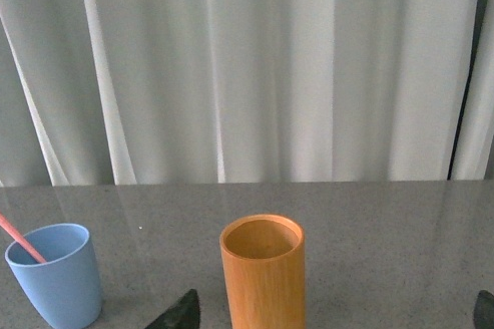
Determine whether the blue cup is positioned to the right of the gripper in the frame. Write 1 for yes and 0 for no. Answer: 0
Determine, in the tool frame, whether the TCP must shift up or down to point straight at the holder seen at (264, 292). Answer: down
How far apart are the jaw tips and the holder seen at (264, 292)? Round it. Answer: 27 cm
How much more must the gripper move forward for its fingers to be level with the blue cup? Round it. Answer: 23 cm
